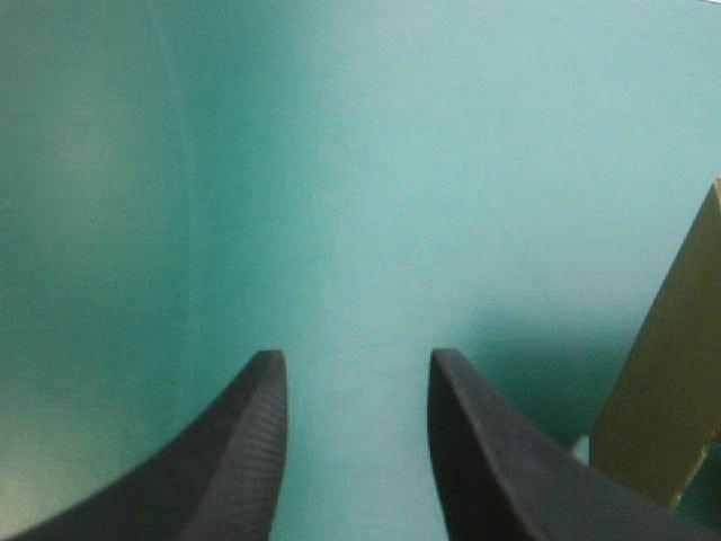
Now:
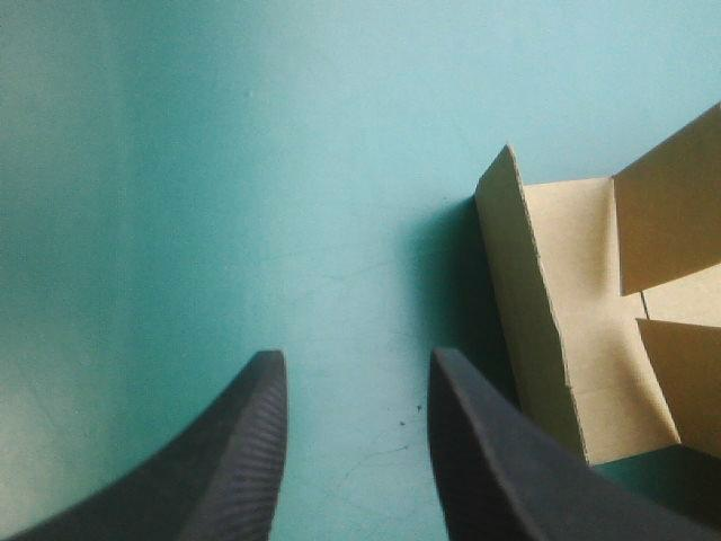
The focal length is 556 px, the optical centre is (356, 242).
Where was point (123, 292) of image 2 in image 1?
[186, 379]
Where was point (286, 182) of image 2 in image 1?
[343, 278]
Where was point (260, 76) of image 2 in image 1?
[324, 181]
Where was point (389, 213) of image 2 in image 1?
[439, 312]
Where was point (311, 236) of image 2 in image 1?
[364, 331]
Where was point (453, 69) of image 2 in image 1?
[503, 178]
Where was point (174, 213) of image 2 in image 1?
[238, 305]
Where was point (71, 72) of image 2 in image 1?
[158, 175]
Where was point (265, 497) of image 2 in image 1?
on the gripper
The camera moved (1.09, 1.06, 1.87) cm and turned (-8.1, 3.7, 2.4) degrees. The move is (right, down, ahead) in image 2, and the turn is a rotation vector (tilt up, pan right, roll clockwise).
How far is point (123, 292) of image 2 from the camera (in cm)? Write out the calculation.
Match in image 1: (186, 379)
Lens distortion: small
Corrected for the turn = (186, 379) rotated by (8.1, -3.7, -2.4) degrees = (155, 308)
Disparity in x = 155 - 123 = 32 px
Pixels from centre = 155 - 356 = -201 px
Depth = (focal length * move right - pixels from centre * move ahead) / disparity = (556 * 1.09 - (-201) * 1.87) / 32 = (606.04 - (-375.87)) / 32 = 981.91 / 32 = 30.7 cm
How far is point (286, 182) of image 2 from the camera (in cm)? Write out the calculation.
Match in image 1: (343, 278)
Lens distortion: small
Corrected for the turn = (343, 278) rotated by (8.1, -3.7, -2.4) degrees = (307, 201)
Disparity in x = 307 - 286 = 21 px
Pixels from centre = 307 - 356 = -49 px
Depth = (focal length * move right - pixels from centre * move ahead) / disparity = (556 * 1.09 - (-49) * 1.87) / 21 = (606.04 - (-91.63)) / 21 = 697.67 / 21 = 33.2 cm
